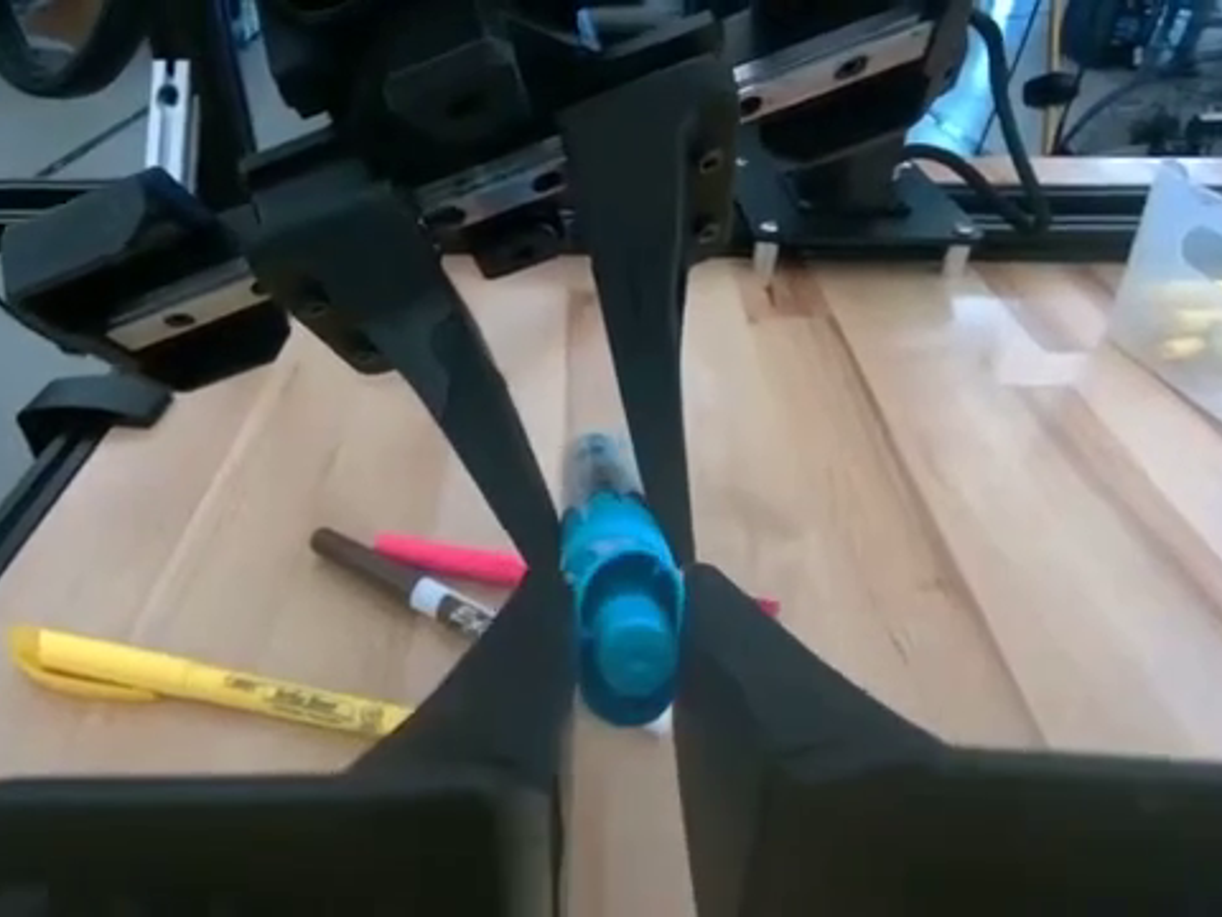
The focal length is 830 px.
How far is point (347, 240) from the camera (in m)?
0.14
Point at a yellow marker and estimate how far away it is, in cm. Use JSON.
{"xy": [98, 671], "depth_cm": 24.1}
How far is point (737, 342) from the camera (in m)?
0.40
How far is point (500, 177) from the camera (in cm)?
15.4
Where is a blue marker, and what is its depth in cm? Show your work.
Position in the image: (619, 564)
Opposite edges: (573, 586), (679, 570)
Size in the image = sqrt((679 - 573)^2 + (586 - 570)^2) = 107 px
Physical size: about 1.3 cm
Distance from the camera = focal length * physical size / size in the image = 830 * 1.3 / 107 = 10.1 cm
